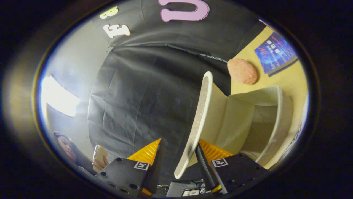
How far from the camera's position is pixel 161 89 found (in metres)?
0.678

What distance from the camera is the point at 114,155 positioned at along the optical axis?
1.962 feet

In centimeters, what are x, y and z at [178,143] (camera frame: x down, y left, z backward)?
(36.5, -0.2, -64.3)

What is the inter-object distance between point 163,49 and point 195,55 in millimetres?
306

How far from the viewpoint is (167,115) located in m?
0.661

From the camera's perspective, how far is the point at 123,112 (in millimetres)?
649

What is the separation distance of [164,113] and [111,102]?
50.4 cm

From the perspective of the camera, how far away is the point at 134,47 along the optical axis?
28.38 inches

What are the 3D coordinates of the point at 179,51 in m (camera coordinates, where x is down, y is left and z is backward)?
(-0.532, -0.010, -0.692)

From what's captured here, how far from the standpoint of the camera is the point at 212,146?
10.6 cm

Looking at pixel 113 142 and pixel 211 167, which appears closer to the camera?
pixel 211 167

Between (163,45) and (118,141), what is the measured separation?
1108 millimetres

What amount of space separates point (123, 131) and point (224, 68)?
108.8cm

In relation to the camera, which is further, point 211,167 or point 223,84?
point 223,84

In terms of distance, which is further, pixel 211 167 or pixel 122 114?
pixel 122 114

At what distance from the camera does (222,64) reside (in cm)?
67.9

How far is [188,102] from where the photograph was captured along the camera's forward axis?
673mm

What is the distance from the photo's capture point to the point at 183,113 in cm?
66.6

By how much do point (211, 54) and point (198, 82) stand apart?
317 millimetres

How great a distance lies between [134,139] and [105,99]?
0.503m

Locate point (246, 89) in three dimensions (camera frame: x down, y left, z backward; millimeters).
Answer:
(-81, -341, -362)
